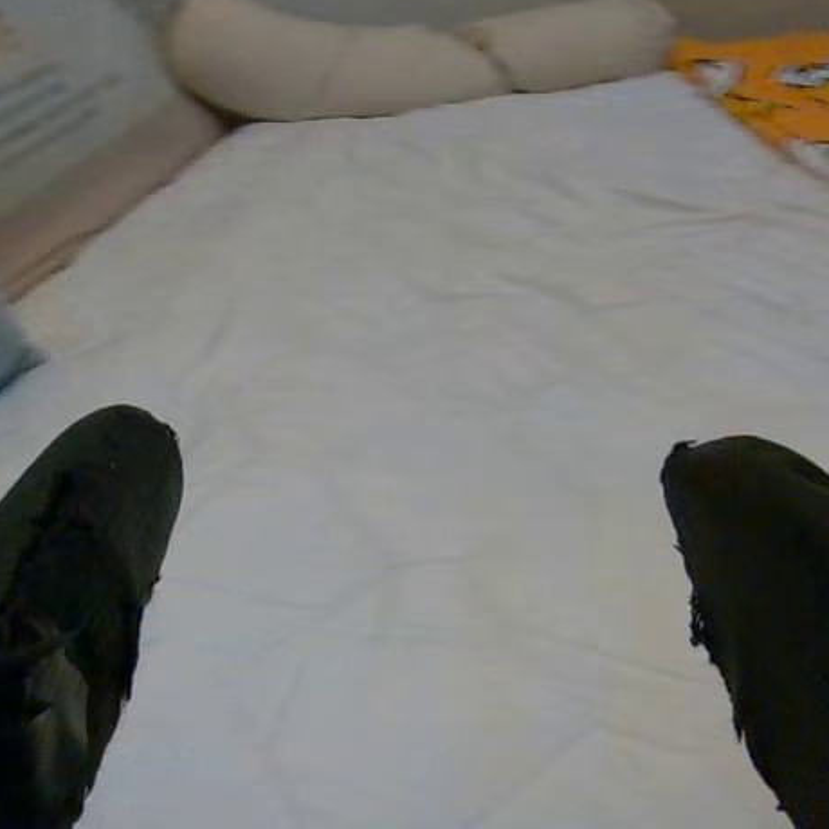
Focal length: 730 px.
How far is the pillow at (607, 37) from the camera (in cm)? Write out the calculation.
Physical size ~ 28.1 cm
Endpoints: (494, 59), (675, 25)
Apparent size = sqrt((675 - 494)**2 + (59 - 25)**2) = 184 px
Depth = focal length * physical size / apparent size = 730 * 28.1 / 184 = 111.5 cm
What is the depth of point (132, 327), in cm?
61.7
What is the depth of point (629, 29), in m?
1.062
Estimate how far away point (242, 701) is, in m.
0.300
